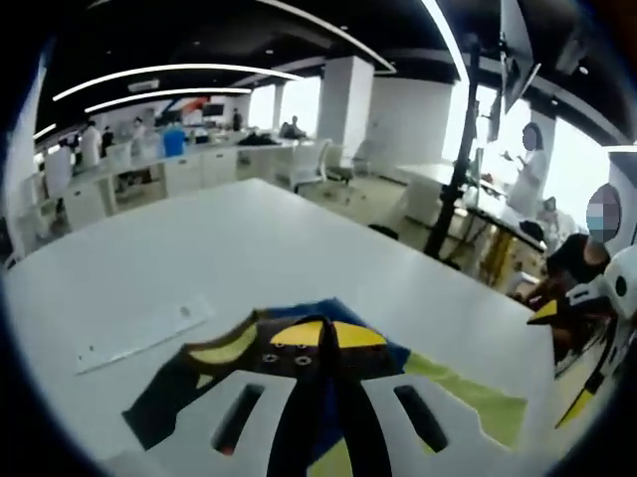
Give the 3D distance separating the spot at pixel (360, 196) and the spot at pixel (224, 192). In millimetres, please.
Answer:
2876 mm
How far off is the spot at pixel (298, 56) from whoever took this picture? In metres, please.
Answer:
3.726 m
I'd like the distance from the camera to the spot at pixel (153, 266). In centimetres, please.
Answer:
31.1 cm
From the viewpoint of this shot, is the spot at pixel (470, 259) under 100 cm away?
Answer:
No
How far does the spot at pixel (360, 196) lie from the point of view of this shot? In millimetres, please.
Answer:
3374 mm
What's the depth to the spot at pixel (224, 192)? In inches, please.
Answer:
27.3 in
